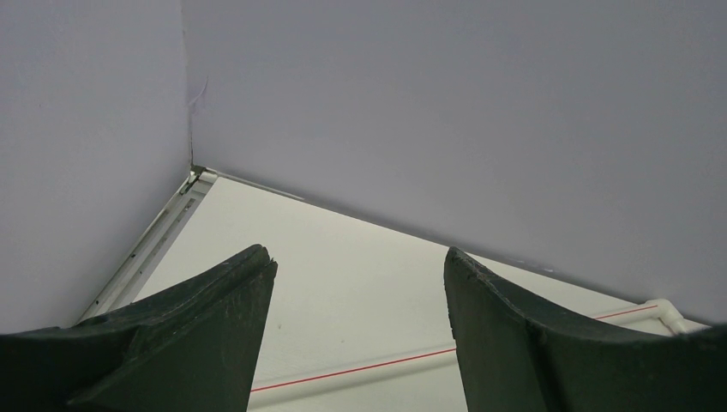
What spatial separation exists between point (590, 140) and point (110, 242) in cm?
68.1

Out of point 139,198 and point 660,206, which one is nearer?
point 139,198

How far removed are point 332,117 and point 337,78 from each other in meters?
0.063

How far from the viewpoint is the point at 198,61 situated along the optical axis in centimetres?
53.8

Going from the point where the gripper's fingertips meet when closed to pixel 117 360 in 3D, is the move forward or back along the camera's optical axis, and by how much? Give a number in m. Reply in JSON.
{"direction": "back", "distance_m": 0.089}

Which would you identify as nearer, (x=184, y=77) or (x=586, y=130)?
(x=586, y=130)

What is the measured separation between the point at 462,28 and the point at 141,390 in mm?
487

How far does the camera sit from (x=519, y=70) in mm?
476

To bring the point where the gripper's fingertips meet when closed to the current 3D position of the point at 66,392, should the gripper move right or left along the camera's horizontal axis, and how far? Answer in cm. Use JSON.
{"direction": "left", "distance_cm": 4.0}

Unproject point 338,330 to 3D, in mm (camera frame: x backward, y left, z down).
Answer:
(-533, 44, 171)

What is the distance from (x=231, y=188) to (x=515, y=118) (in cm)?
47.8

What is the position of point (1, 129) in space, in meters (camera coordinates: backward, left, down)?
(-0.294, 0.293, -0.065)

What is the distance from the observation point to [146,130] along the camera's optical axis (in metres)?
0.502

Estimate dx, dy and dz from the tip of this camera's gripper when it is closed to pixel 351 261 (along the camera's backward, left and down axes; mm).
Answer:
(-469, 24, 68)

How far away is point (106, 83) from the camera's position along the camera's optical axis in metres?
0.397

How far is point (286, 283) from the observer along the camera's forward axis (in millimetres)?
559

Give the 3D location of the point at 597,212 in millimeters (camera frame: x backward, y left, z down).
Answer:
(-613, -379, 3)

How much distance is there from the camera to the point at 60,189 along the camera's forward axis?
37.9 cm

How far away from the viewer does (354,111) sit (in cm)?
55.4

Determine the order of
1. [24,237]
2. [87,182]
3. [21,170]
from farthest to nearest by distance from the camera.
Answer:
[87,182] → [24,237] → [21,170]

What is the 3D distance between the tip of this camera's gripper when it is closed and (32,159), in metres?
0.356

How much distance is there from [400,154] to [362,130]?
0.242 ft

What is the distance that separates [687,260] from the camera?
0.654m

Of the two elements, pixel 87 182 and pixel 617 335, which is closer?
pixel 617 335

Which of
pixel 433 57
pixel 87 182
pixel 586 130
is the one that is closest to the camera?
pixel 87 182

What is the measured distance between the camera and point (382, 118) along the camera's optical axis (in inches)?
21.90

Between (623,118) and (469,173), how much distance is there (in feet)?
0.718
